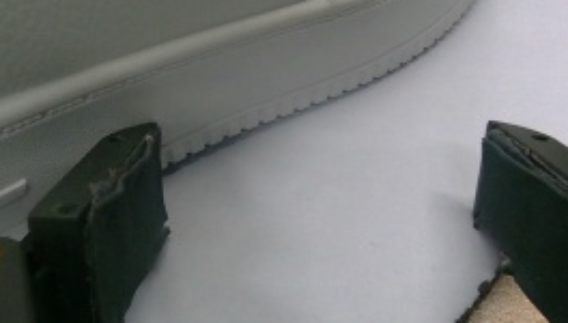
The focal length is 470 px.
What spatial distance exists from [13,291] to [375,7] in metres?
0.10

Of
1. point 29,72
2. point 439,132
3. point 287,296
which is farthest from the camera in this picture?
point 439,132

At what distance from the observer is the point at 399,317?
0.313 ft

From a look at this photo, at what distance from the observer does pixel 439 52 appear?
5.72 inches

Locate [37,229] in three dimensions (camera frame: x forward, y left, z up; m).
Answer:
(0.061, 0.032, -0.009)

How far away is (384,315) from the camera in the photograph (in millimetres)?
96

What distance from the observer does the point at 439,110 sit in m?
0.13

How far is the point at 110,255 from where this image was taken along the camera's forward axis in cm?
6.6

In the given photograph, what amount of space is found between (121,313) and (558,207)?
0.223 ft

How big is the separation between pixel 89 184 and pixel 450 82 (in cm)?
10.8

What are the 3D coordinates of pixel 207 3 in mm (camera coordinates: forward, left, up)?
(90, 15, 31)

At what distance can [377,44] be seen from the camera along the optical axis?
127mm

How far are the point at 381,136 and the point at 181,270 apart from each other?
6.1cm

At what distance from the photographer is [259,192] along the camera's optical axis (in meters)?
0.11

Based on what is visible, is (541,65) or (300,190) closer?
(300,190)

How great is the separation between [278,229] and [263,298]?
0.02 m

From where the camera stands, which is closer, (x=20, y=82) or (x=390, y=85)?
(x=20, y=82)

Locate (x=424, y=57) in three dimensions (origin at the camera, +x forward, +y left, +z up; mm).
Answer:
(144, -44, 33)

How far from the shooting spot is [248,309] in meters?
0.10

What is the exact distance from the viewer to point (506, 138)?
8.6cm

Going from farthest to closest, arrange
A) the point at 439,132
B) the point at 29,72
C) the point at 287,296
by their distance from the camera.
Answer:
the point at 439,132 > the point at 287,296 > the point at 29,72

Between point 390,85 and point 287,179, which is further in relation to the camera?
point 390,85

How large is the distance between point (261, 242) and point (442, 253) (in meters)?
0.04
